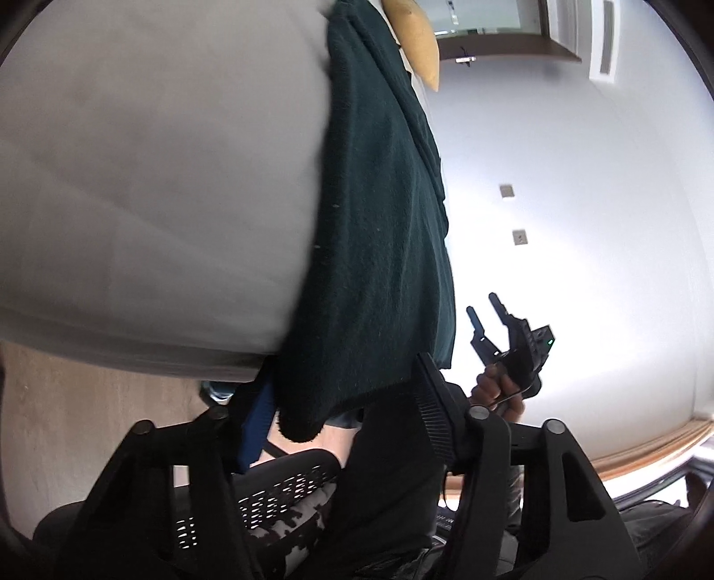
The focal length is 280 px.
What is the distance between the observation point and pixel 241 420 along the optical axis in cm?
7.4

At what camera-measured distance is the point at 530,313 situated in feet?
5.057

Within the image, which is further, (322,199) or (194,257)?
(322,199)

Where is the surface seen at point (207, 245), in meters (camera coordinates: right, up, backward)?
(-0.045, 0.014, -0.077)

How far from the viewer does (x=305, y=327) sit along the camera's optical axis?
0.110m

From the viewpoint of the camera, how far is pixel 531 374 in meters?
0.285

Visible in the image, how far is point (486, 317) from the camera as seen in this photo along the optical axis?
167.0 cm

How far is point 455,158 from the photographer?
1.793 m

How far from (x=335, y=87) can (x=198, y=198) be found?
0.365 ft

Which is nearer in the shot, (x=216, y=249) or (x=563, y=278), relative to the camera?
(x=216, y=249)

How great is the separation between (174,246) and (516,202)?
6.751 ft

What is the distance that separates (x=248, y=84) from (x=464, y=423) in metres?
0.147

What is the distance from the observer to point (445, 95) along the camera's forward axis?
187.6 centimetres

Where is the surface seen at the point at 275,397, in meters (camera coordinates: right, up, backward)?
(-0.031, -0.043, -0.104)

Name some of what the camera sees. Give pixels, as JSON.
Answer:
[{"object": "dark green garment", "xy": [380, 213]}]

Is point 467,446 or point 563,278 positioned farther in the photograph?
point 563,278

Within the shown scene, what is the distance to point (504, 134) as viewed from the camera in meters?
1.675

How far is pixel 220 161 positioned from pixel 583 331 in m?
2.094
